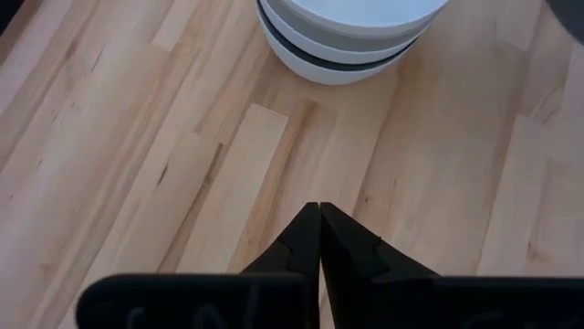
To be in line with the white bowl at (343, 56), the fingertips should slide 2.6 cm to the right.
Ignoring sideways offset, the white bowl at (343, 56) is ahead of the fingertips along the approach axis by 14.0 cm.
To line up on the white bowl at (343, 56), the camera view shows the gripper should go up.
